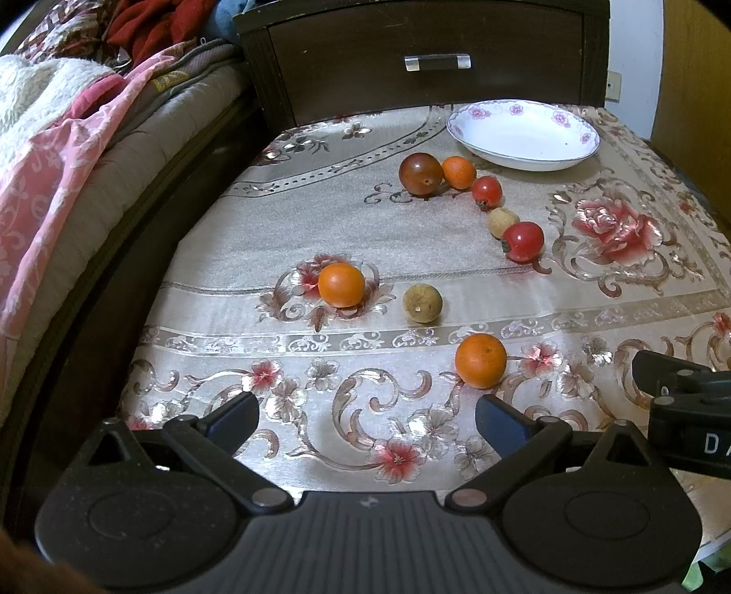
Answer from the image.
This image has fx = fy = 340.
[request] How far does pixel (264, 184) lie from the point of view of this shot, in cm?
[reply] 37.3
[request] Taking depth into account, what's the distance between pixel (458, 332) and pixel (233, 290), in cm?
[reply] 18.3
[request] How far is pixel (84, 282) from where the picture was taken, in cm?
[reply] 19.6
